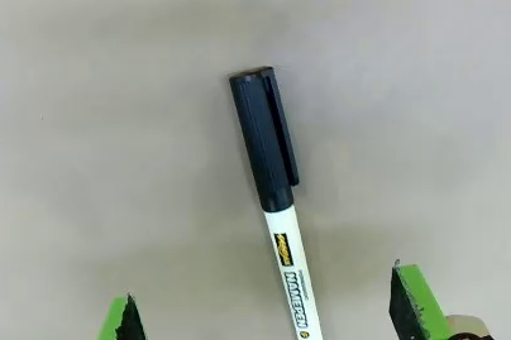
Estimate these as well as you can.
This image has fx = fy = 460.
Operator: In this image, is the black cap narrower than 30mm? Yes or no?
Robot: yes
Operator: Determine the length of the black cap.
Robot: around 52mm
